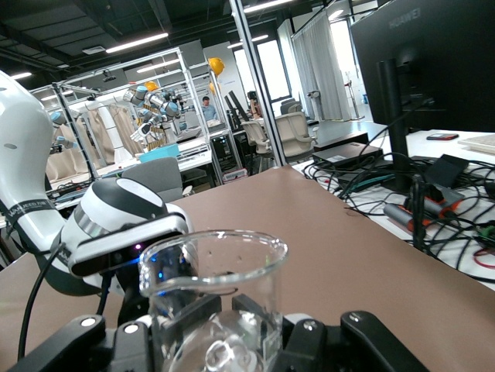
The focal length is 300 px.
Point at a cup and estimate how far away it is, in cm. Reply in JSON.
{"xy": [210, 283], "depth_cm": 9.6}
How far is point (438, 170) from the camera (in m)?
0.715
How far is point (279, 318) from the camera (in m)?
0.111
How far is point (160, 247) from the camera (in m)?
0.122
